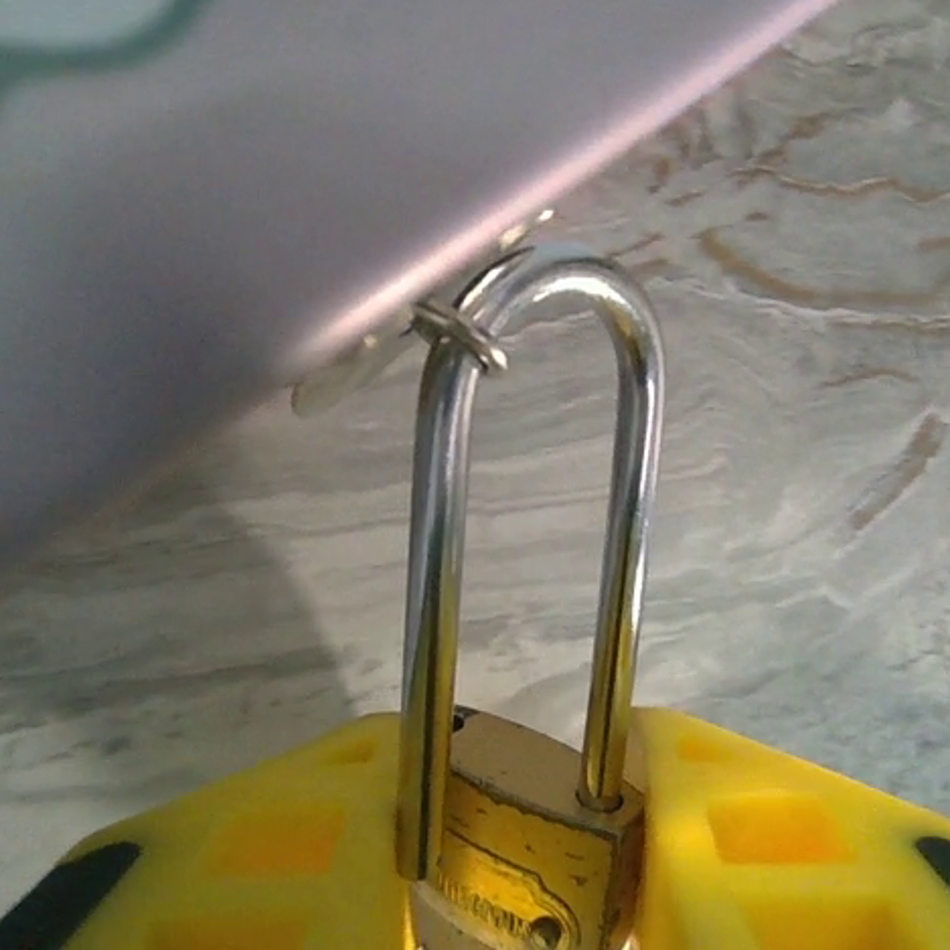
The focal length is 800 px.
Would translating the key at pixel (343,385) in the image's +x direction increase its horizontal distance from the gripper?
no

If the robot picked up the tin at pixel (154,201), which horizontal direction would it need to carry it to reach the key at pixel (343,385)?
right

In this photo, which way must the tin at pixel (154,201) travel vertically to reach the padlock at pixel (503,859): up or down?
down

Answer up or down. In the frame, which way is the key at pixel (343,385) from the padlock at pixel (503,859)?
up

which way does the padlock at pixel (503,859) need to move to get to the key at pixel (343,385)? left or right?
left

